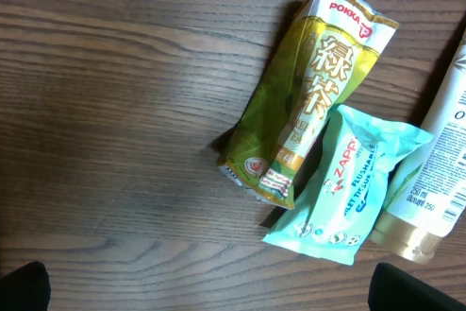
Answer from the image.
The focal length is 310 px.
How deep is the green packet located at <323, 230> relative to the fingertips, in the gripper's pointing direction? 0.11m in the pointing direction.
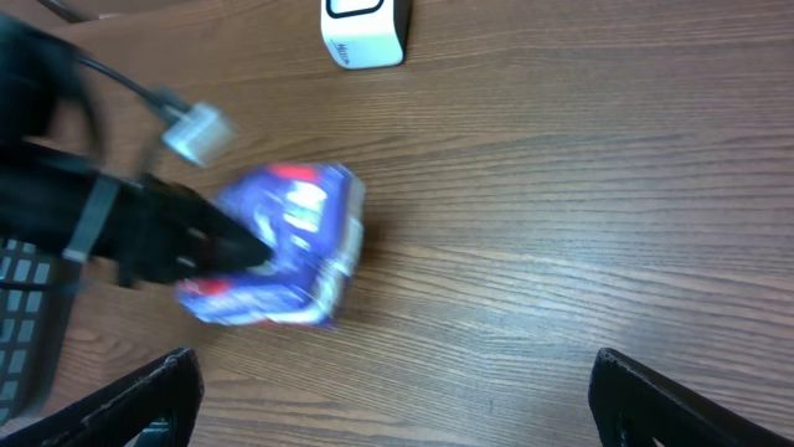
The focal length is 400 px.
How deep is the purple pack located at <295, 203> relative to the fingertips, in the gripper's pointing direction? 0.22m in the pointing direction.
